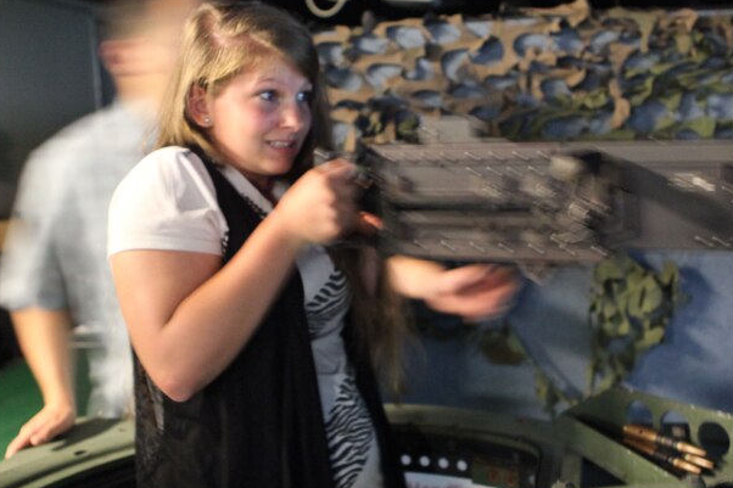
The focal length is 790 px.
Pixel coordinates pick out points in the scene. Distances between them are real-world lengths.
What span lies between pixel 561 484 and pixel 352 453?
10.9 inches

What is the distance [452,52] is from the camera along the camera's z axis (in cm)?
183

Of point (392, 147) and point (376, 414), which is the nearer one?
point (392, 147)

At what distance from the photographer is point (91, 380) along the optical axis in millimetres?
1066

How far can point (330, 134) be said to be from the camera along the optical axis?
892 millimetres

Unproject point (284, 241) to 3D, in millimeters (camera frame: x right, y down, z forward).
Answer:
(-74, -2, 732)

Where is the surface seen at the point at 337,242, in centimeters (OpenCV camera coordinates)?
(-3, 0, 79)

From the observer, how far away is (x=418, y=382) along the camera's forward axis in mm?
1956

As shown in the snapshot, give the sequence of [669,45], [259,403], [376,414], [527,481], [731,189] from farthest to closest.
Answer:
[669,45]
[527,481]
[376,414]
[259,403]
[731,189]

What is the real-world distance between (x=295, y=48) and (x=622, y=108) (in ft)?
3.85

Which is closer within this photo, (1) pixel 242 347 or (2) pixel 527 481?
(1) pixel 242 347

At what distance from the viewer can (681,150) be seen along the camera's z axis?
2.21 ft

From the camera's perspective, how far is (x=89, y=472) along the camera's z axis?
1.04 meters

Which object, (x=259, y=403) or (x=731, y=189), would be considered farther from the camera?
(x=259, y=403)

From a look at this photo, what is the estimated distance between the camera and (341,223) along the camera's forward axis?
735 millimetres

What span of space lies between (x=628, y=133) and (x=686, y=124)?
0.40 ft

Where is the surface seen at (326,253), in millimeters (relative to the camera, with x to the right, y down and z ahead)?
(-42, 11, 863)

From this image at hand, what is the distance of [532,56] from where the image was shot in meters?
1.77

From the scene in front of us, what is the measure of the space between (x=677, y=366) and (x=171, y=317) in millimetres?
1394

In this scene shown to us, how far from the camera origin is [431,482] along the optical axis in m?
1.65

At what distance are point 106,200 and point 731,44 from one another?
1379mm

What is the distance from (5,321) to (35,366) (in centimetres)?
14

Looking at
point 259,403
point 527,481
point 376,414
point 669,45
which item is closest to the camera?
point 259,403
